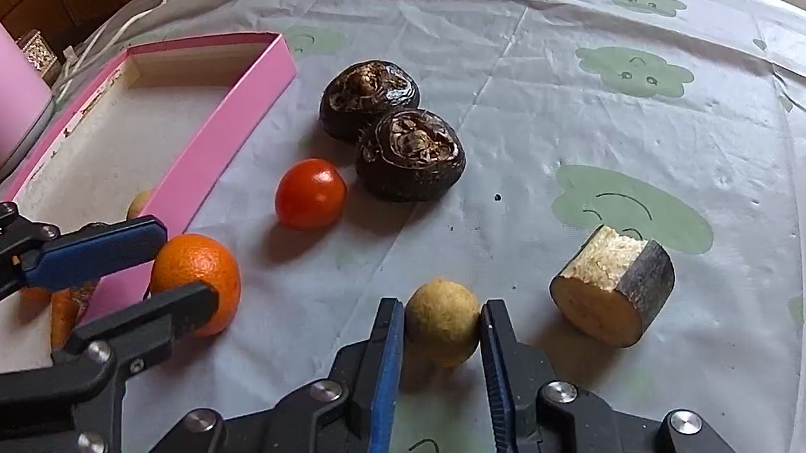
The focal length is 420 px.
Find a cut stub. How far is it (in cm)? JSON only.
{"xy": [614, 287], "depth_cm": 10.6}
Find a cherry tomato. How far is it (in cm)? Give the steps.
Location: (309, 201)
Opposite edges: (302, 229), (320, 158)
Span in the image = √((320 - 302)² + (229 - 158)²) = 73 px
Real span ≈ 2.9 cm
Depth = focal length · real span / span in the image = 420 · 2.9 / 73 = 16.7 cm
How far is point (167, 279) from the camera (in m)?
0.122
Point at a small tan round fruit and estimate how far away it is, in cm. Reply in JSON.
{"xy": [441, 311], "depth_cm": 11.7}
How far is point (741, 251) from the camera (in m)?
0.135
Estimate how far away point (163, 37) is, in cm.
33.3
